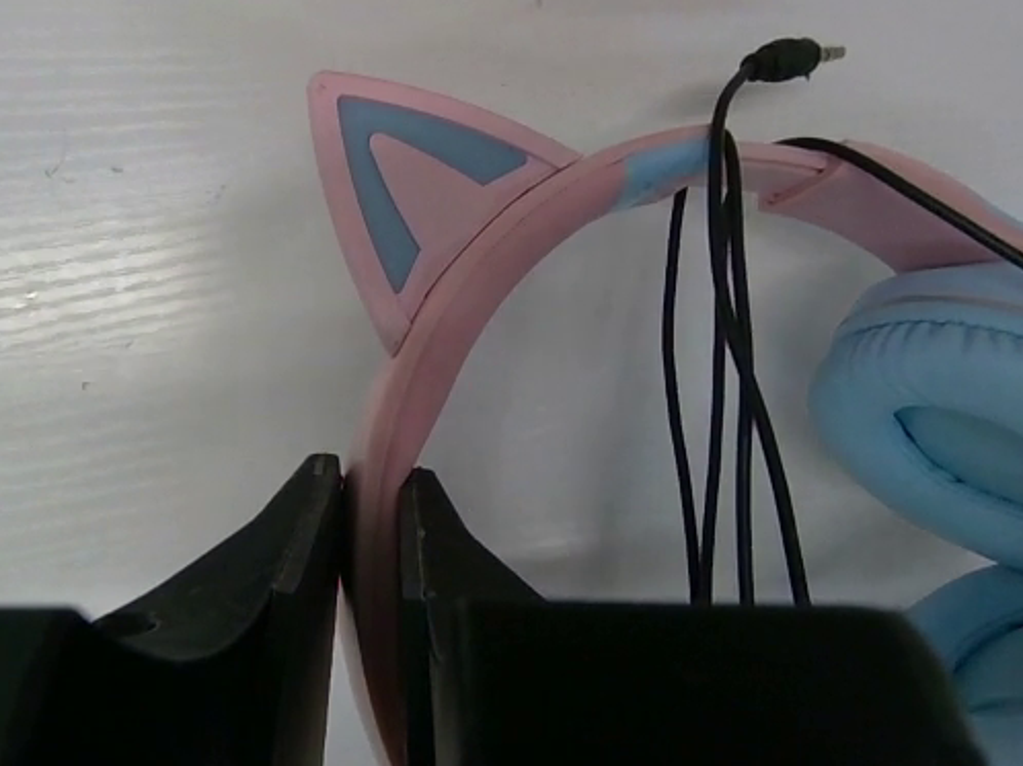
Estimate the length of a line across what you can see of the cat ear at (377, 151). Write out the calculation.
True size ≈ 4.0 cm
Edges: (310, 87), (469, 239)
Size in pixels = √((469 − 310)² + (239 − 87)²) = 220 px
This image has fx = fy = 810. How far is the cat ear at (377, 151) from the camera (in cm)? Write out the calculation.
Depth = focal length × true size ÷ size in pixels = 810 × 4.0 ÷ 220 = 14.7 cm
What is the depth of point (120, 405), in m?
0.21
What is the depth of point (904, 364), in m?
0.17
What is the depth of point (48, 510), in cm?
21.0
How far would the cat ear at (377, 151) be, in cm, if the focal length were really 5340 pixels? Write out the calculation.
Depth = focal length × true size ÷ size in pixels = 5340 × 4.0 ÷ 220 = 97.1 cm
